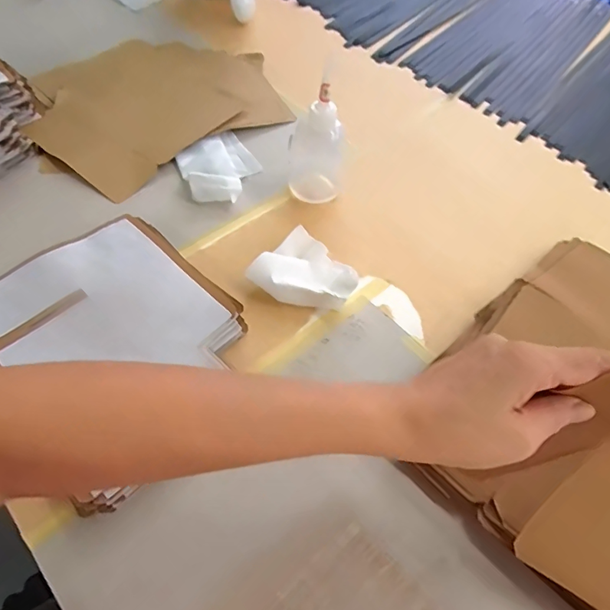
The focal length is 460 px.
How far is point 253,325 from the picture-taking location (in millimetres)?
461

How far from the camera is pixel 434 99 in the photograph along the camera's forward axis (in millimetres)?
703

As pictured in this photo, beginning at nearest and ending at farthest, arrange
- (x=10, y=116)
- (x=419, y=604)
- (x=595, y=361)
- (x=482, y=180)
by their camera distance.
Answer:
(x=595, y=361) → (x=419, y=604) → (x=10, y=116) → (x=482, y=180)

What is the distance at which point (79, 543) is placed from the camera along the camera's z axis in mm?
342

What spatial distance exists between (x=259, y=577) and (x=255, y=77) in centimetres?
65.3

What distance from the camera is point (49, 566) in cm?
32.9

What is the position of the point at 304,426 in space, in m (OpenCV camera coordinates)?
(0.000, 0.068, 0.254)

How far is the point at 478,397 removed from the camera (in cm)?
23.7

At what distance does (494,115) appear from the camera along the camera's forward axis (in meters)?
0.682

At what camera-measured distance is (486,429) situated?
0.239m

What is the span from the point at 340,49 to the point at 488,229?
428 millimetres

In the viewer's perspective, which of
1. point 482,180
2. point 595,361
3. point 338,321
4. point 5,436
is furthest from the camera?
point 482,180

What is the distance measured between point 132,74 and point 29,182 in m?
0.222

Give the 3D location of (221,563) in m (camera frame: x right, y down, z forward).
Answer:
(-0.064, 0.198, 0.348)

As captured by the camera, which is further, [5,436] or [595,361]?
[595,361]

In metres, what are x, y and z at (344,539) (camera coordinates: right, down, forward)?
(0.031, 0.184, 0.358)

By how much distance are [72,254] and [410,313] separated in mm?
357

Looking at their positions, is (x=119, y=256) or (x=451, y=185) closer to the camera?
(x=119, y=256)

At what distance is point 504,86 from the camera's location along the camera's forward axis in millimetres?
724

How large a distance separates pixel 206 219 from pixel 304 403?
0.355m

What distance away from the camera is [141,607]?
0.330 meters

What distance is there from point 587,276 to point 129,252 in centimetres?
49.4

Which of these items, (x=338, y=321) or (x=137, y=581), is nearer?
(x=137, y=581)
